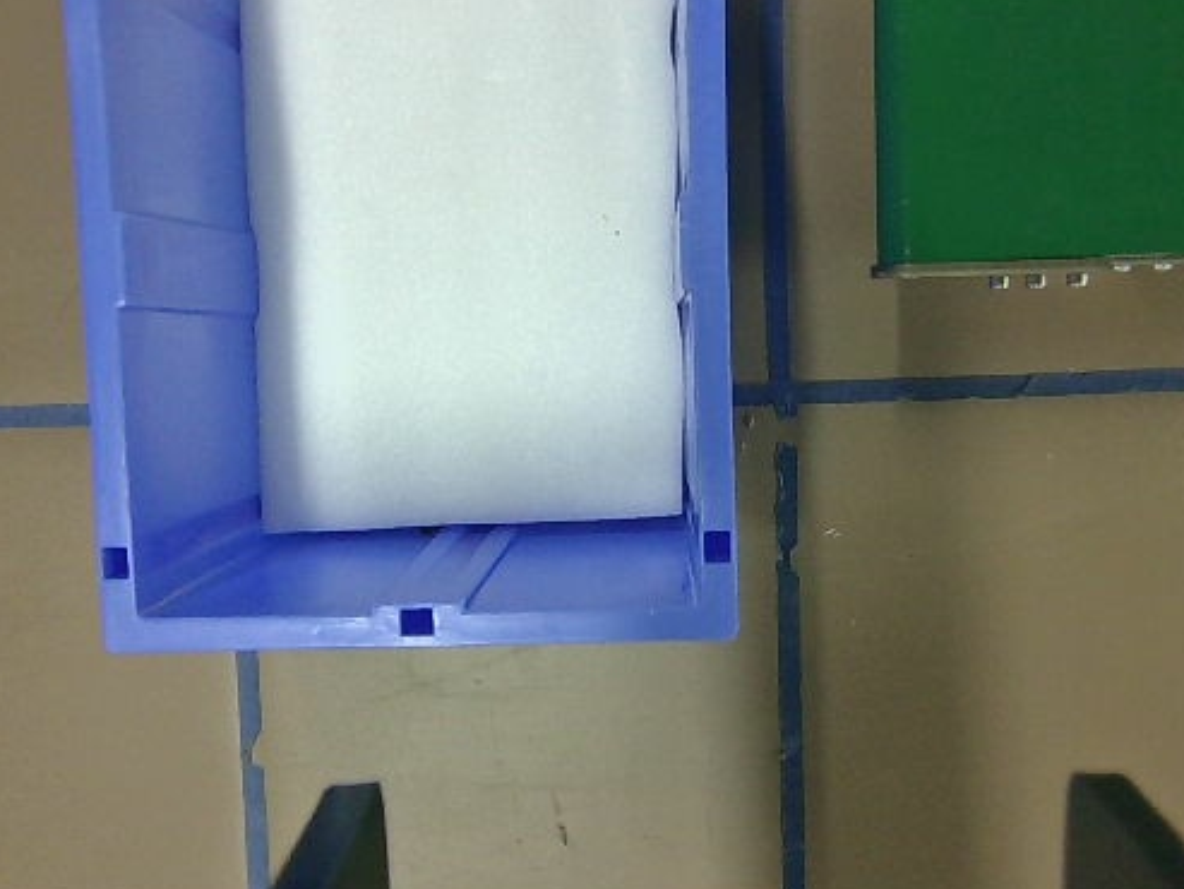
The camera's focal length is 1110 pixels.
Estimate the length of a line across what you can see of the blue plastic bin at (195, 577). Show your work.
Physical span ≈ 19.9 cm
Edges: (83, 240), (724, 228)
Span in pixels = sqrt((724 - 83)^2 + (240 - 228)^2) = 641 px
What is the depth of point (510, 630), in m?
0.348
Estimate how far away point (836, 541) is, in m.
0.482
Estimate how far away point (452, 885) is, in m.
0.499
